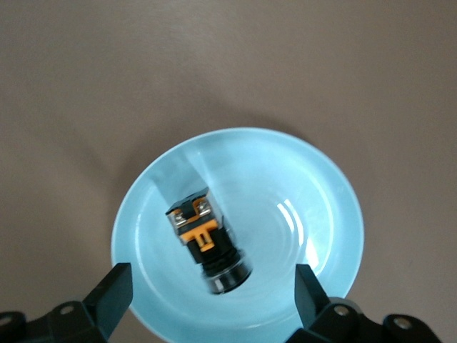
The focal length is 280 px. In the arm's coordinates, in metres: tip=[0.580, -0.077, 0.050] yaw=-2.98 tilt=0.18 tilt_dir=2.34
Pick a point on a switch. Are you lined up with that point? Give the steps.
Switch: at (206, 241)
Where the gripper would land: (212, 262)
Error right in the picture ≈ -0.004 m
Error up in the picture ≈ 0.015 m
Picture right, in the arm's axes = (cos(yaw), sin(yaw)) = (cos(-2.98), sin(-2.98)) = (-0.987, -0.161)
Picture up, in the arm's axes = (-sin(yaw), cos(yaw)) = (0.161, -0.987)
Move = error right × picture right + error up × picture up = -0.004 × (-0.987, -0.161) + 0.015 × (0.161, -0.987) = (0.006, -0.014) m
Goal = tip + move = (0.580, -0.077) + (0.006, -0.014) = (0.586, -0.091) m
Distance to move = √(0.006² + (-0.014)²) = 0.015 m
Lined up (within 0.02 m)? 0.015 < 0.02, so yes
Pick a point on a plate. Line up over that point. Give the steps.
Plate: at (321, 186)
Where the gripper would land: (212, 262)
Error right in the picture ≈ 0.086 m
Error up in the picture ≈ 0.040 m
Picture right, in the arm's axes = (cos(yaw), sin(yaw)) = (cos(-2.98), sin(-2.98)) = (-0.987, -0.161)
Picture up, in the arm's axes = (-sin(yaw), cos(yaw)) = (0.161, -0.987)
Move = error right × picture right + error up × picture up = 0.086 × (-0.987, -0.161) + 0.040 × (0.161, -0.987) = (-0.078, -0.053) m
Goal = tip + move = (0.580, -0.077) + (-0.078, -0.053) = (0.502, -0.130) m
Distance to move = √((-0.078)² + (-0.053)²) = 0.094 m
Lined up already (within 0.02 m)? 0.094 ≥ 0.02, so no
